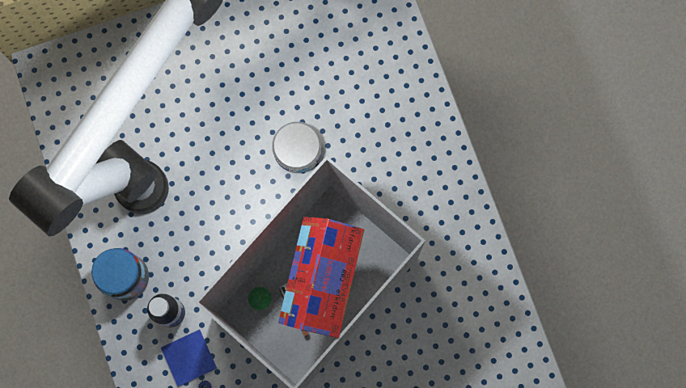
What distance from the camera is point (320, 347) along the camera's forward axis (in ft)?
6.174

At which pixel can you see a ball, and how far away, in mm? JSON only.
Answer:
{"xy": [260, 298], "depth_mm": 1858}

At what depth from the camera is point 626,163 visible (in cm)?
258.9

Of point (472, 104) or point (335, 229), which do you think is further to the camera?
point (472, 104)

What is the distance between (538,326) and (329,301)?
42.2cm

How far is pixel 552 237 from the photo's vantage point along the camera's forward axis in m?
2.560

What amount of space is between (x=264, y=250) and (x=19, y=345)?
0.942m

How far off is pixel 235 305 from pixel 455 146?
18.46 inches

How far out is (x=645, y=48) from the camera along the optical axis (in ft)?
8.658

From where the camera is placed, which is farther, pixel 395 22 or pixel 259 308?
pixel 395 22

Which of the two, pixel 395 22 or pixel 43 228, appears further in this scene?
pixel 395 22

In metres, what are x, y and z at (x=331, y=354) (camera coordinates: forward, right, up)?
(1.792, -0.019, -0.257)

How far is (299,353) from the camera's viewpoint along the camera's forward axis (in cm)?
188.0

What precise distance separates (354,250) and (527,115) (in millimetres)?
1057

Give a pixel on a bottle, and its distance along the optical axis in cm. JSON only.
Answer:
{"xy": [166, 310], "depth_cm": 177.7}

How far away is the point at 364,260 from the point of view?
190.8cm

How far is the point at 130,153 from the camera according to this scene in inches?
69.83

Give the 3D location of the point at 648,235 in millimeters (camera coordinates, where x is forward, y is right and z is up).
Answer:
(2558, 699, -95)

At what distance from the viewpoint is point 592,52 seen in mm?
2639
